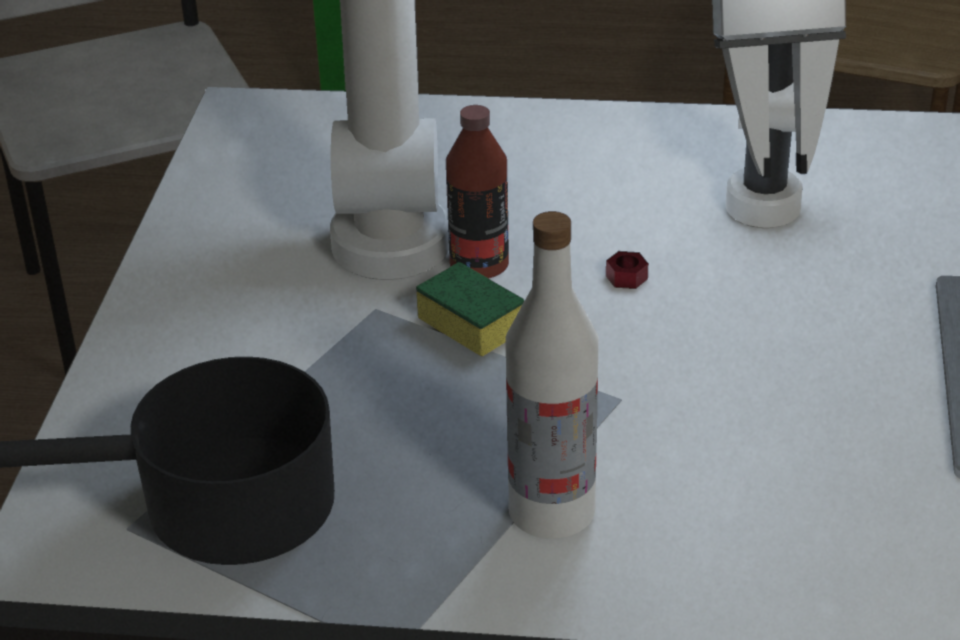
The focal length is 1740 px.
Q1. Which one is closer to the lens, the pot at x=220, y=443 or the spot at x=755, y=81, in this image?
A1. spot at x=755, y=81

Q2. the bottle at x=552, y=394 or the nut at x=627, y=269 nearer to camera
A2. bottle

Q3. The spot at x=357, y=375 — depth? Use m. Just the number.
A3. 1.69

